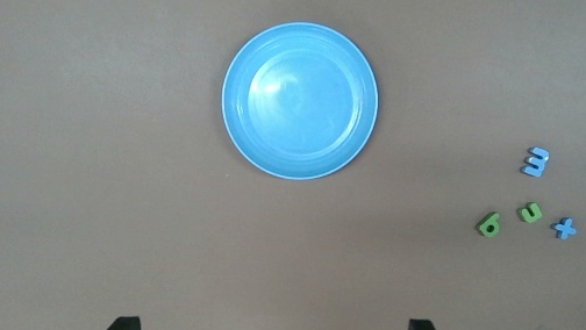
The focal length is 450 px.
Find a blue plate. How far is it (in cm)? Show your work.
Location: (300, 97)
Edges: (299, 22), (299, 179)
Span in the image = 179 - 22 = 157 px
Physical span ~ 19.9 cm
Depth = focal length * physical span / span in the image = 450 * 19.9 / 157 = 57.0 cm
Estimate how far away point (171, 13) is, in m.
0.585
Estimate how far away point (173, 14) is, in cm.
58.5
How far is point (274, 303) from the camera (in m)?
0.643
